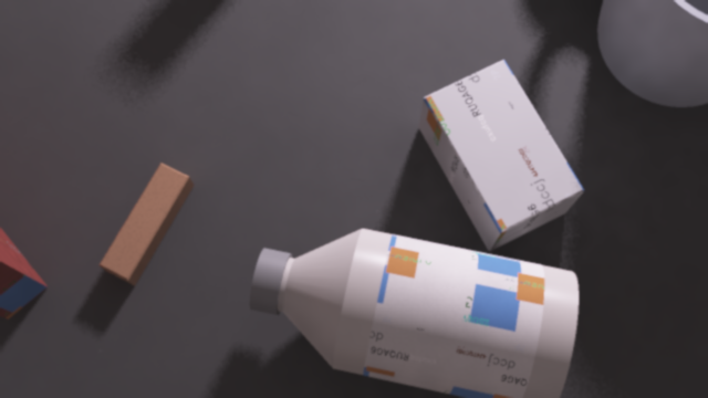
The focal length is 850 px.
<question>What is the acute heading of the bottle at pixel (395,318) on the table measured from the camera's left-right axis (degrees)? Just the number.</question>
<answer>12</answer>
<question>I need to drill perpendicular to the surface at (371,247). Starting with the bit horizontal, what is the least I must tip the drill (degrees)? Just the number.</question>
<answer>53</answer>
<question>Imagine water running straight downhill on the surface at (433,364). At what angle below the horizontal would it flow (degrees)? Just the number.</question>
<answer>48</answer>
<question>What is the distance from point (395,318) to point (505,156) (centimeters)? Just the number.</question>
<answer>10.3</answer>
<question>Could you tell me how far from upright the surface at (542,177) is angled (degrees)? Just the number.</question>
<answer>90</answer>
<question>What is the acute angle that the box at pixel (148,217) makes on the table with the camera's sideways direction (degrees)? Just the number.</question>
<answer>63</answer>
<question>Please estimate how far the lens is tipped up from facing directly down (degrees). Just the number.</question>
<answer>17</answer>
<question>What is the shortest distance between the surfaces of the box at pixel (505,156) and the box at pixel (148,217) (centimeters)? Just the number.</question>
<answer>12.5</answer>
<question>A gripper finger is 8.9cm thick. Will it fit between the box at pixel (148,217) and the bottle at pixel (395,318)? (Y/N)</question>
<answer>N</answer>
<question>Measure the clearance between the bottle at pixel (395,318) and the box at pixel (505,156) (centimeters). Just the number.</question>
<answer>1.1</answer>
